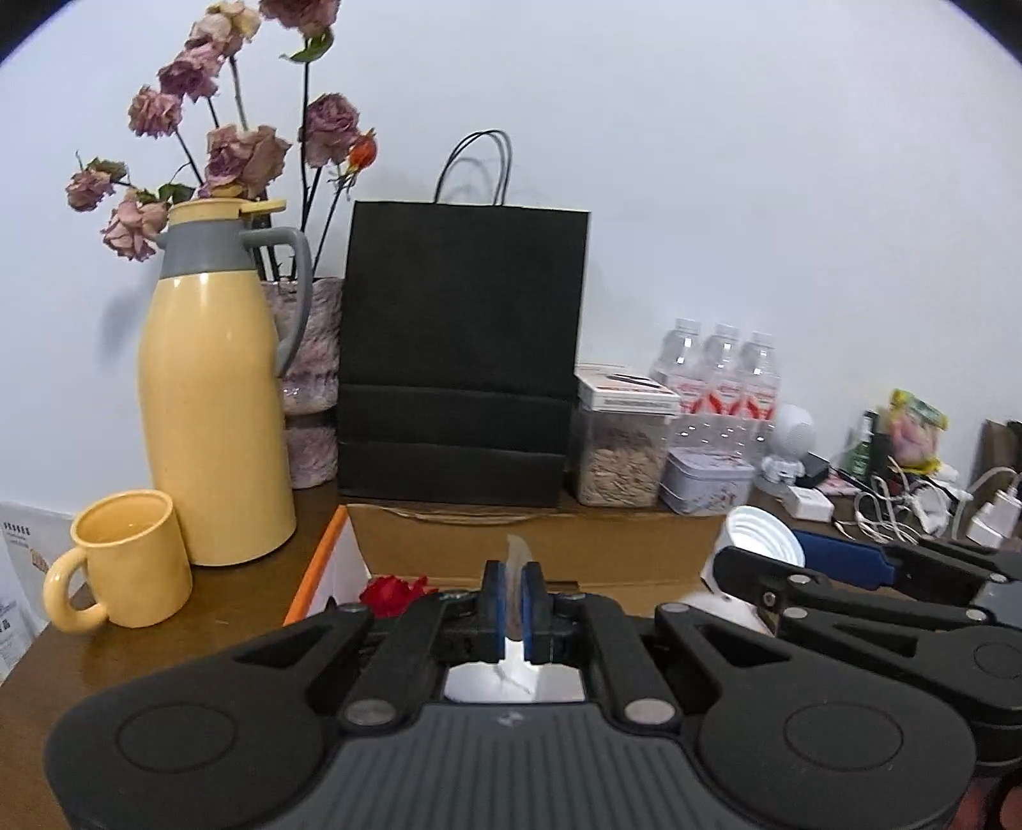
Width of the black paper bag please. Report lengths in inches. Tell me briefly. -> 9.8 inches, roughly.
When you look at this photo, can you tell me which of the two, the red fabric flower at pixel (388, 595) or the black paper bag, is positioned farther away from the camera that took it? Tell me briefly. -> the black paper bag
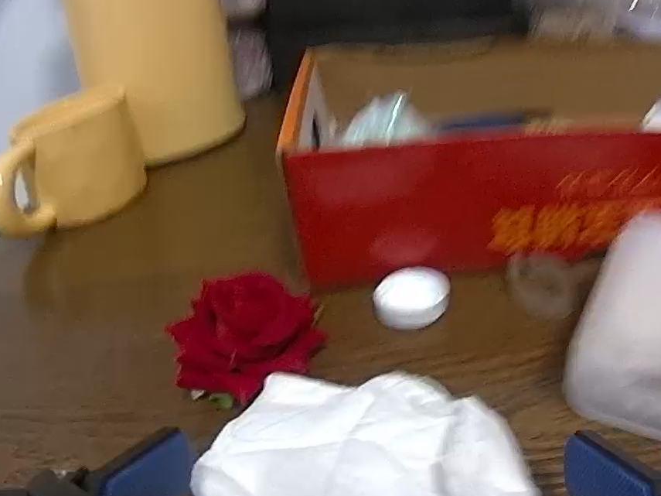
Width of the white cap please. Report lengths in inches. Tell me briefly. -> 1.3 inches, roughly.
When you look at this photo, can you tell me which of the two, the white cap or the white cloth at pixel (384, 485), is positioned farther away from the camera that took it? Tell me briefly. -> the white cap
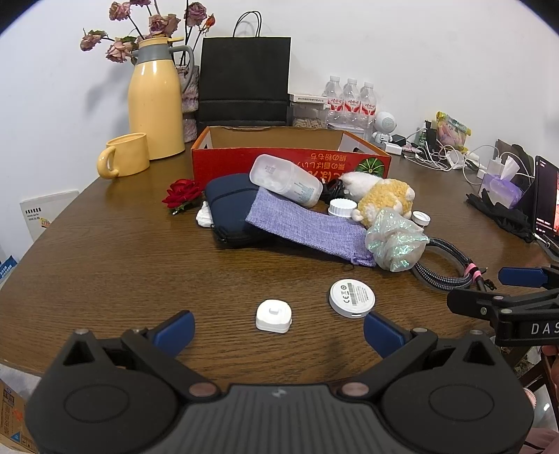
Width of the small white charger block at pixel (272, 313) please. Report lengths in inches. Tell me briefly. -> 1.1 inches, roughly.
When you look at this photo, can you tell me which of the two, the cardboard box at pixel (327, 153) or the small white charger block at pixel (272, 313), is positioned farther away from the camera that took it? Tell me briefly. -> the cardboard box
